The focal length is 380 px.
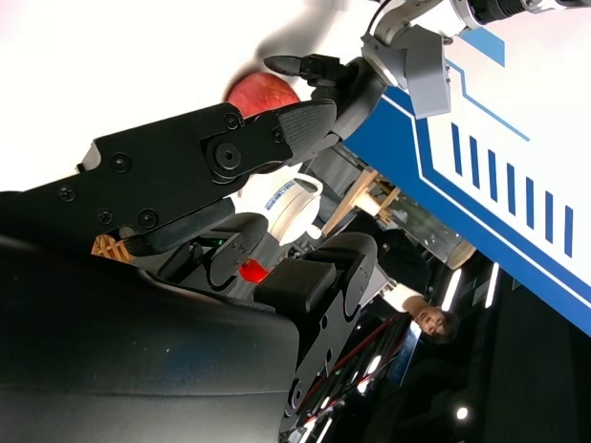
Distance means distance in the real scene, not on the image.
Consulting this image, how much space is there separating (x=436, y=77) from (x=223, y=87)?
186 millimetres

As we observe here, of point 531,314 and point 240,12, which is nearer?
point 240,12

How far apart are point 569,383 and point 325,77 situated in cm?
274.6

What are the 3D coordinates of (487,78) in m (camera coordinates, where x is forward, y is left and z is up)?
(0.924, -0.475, 0.354)

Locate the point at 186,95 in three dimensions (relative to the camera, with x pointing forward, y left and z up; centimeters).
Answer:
(31.3, 9.0, 10.5)

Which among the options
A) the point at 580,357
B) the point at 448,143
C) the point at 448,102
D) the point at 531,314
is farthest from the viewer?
the point at 531,314

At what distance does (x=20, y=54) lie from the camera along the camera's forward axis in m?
0.188

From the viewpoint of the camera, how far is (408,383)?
3418 millimetres

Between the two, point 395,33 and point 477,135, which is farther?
point 477,135

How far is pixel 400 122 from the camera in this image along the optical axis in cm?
115.8

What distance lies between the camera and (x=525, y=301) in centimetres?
307.4

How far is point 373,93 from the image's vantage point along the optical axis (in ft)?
1.304

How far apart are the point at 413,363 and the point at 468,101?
315.3cm

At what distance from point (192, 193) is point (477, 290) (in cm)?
411.3

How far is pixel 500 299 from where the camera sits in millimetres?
3321

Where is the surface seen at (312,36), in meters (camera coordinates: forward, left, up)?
(0.426, -0.019, 0.209)

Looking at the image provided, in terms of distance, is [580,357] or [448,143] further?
[580,357]

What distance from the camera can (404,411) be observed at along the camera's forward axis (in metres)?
3.167

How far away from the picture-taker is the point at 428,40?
309mm

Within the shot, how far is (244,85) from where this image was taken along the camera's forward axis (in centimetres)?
36.9

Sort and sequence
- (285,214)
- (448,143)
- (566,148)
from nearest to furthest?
1. (285,214)
2. (566,148)
3. (448,143)

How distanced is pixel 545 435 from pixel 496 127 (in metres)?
2.111

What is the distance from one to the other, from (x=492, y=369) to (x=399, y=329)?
4.149ft
